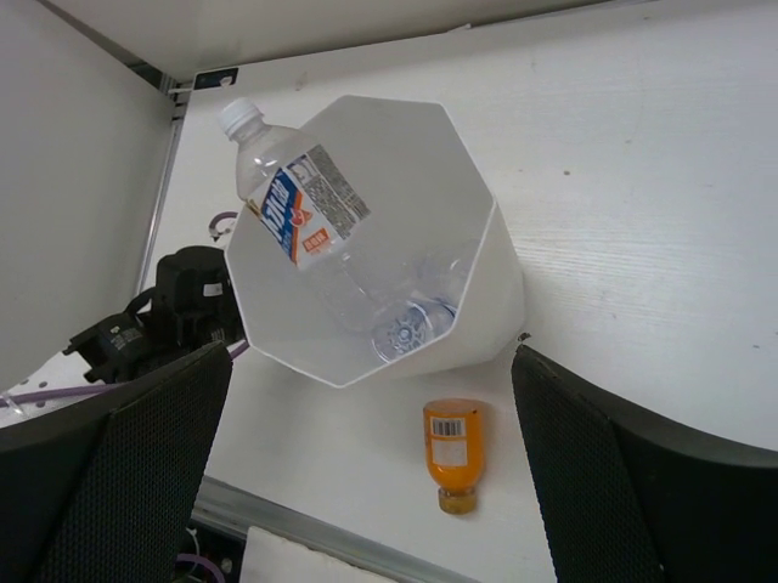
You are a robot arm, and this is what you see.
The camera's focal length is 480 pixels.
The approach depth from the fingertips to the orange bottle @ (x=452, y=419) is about 13.7 cm.
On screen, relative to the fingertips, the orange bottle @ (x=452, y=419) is lower.
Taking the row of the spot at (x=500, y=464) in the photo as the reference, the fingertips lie above it.
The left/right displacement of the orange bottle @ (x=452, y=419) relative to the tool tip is 7.2 cm right.
